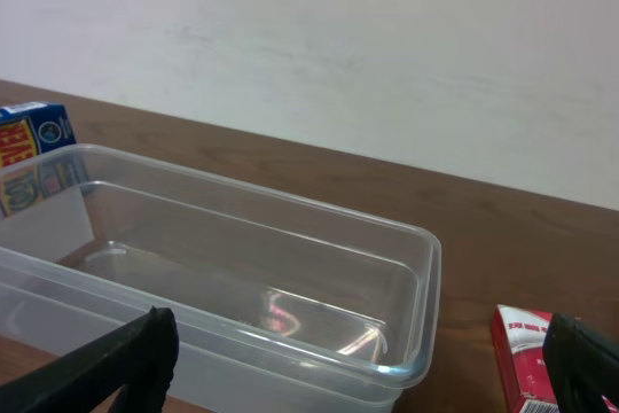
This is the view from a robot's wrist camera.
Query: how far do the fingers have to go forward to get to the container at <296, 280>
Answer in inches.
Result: 8.3 inches
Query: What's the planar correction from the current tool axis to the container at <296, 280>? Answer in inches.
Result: Left by 2.4 inches, then down by 5.3 inches
